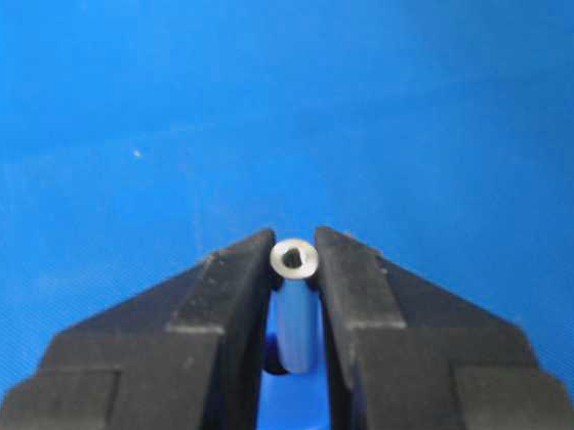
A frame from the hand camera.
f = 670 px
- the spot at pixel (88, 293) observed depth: 24.4 cm.
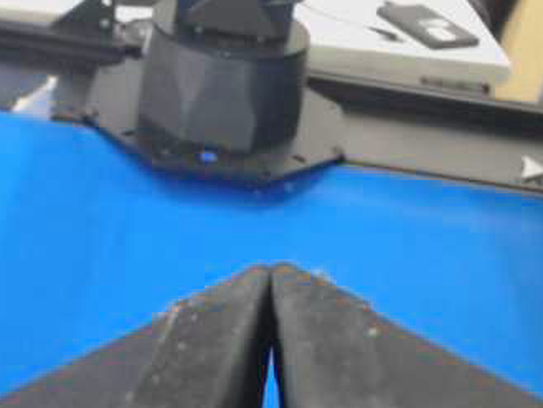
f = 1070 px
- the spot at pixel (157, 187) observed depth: 65.1 cm.
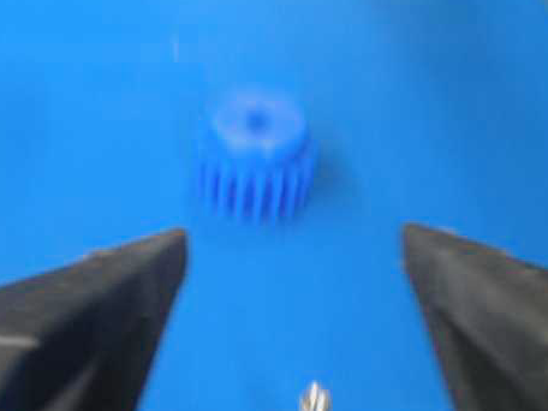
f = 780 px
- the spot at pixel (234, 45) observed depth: 48.9 cm.
